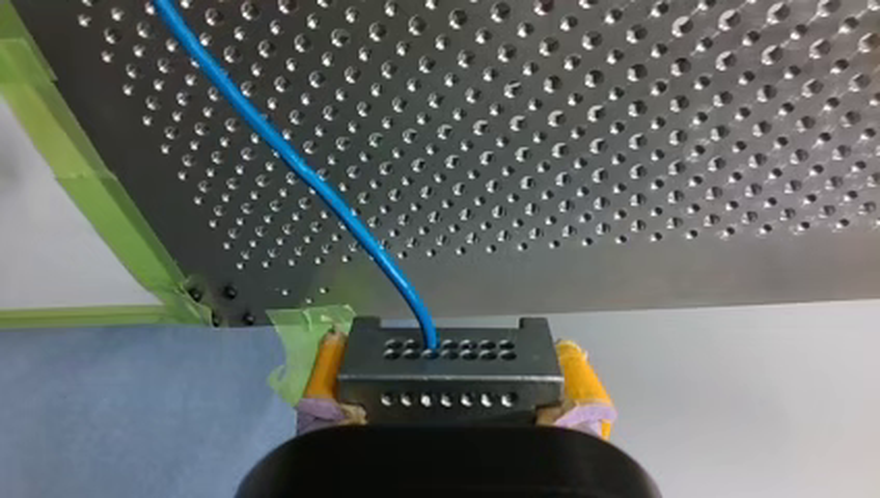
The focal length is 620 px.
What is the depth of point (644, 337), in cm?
71.6
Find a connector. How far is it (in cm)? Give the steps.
Position in the image: (447, 360)
Edges: (339, 369), (561, 369)
Size in pixels = 561 - 339 = 222 px
Actual size ≈ 4.1 cm
Depth = focal length · actual size / size in pixels = 620 · 4.1 / 222 = 11.5 cm
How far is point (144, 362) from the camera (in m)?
0.64
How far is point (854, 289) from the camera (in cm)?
38.8
